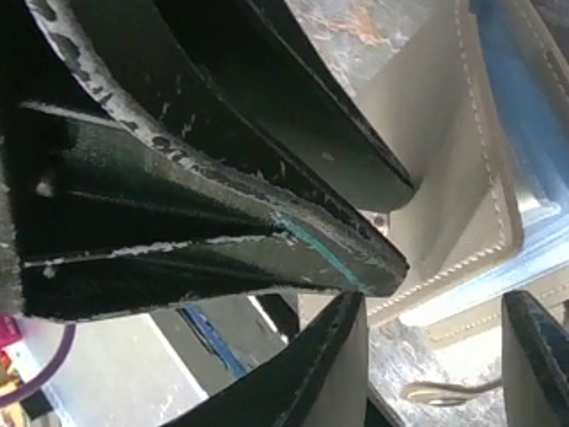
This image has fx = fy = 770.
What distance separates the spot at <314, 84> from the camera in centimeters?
16.0
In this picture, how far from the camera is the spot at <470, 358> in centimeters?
25.0
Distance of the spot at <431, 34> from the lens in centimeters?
19.5
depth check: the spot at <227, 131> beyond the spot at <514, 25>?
no
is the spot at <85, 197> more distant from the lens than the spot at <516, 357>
yes
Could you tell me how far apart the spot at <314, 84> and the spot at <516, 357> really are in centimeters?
7.5
